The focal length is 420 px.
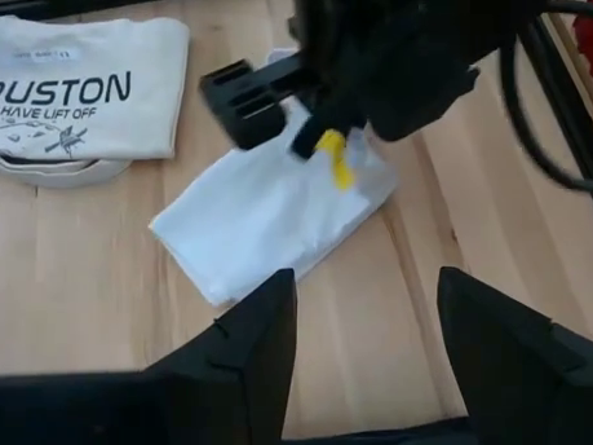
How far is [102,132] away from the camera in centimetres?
43.7

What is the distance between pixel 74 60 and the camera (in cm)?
46.7

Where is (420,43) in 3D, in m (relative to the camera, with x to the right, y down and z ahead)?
(0.063, -0.090, 0.205)

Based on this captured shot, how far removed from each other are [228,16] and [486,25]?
1.342 feet

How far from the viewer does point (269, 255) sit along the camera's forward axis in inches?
14.76

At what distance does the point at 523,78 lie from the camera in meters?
0.435

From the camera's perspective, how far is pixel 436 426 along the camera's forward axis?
0.310m

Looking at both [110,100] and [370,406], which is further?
[110,100]

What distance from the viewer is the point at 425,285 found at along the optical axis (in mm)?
369

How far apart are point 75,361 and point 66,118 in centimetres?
24.3

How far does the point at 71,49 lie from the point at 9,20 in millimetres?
90

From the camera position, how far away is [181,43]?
0.462m

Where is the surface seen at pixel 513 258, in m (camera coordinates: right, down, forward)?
(0.201, 0.033, 0.370)

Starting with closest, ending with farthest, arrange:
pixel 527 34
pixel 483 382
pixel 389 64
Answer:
pixel 483 382 → pixel 389 64 → pixel 527 34

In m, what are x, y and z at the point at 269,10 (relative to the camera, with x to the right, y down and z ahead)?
(-0.031, -0.251, 0.502)

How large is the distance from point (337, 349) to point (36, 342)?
0.267 m

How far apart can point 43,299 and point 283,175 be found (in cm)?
24.8

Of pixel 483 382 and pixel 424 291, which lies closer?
pixel 483 382

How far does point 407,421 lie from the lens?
33.3 centimetres

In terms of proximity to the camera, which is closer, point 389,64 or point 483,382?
point 483,382

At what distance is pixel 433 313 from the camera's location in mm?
360

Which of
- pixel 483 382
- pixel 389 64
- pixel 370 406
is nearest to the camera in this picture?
pixel 483 382

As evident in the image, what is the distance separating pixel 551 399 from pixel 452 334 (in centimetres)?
3.5
